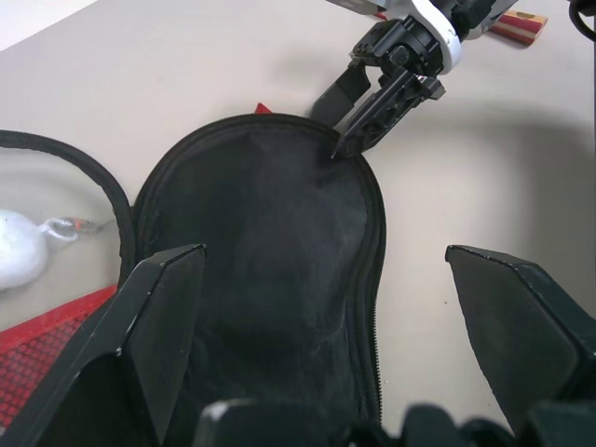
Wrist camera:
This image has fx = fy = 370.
What's the depth of the surface at (574, 393) in this frame? (Unit: centimetres) Reply in plain English.
=> 5.9 centimeters or so.
What's the depth of the surface at (74, 207) in this frame? (Unit: centimetres) Reply in plain English.
=> 26.3 centimeters or so.
What's the depth of the surface at (324, 104) in this frame? (Unit: centimetres) Reply in plain English.
=> 30.7 centimeters or so.
What's the depth of the surface at (6, 299) in this frame? (Unit: centimetres) Reply in plain English.
=> 22.6 centimeters or so.
